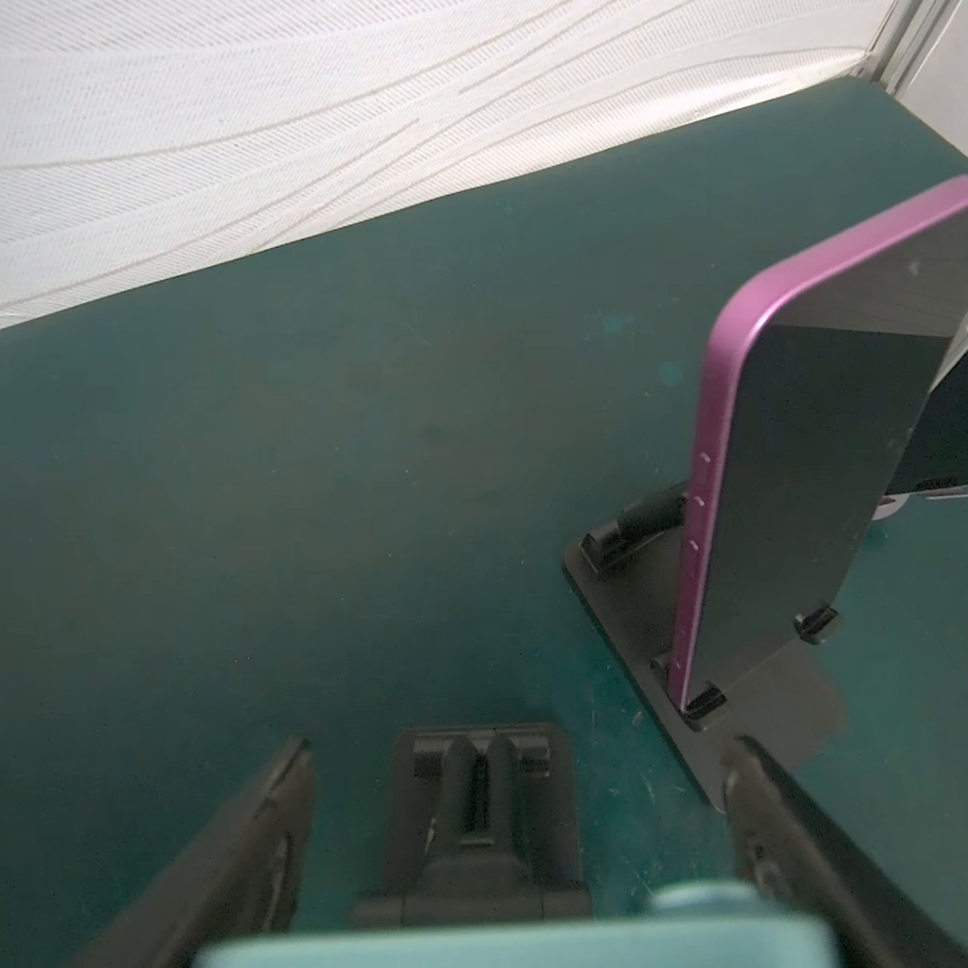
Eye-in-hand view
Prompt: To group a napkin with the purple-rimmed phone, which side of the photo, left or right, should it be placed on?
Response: right

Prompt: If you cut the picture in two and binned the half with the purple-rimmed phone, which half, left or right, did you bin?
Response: right

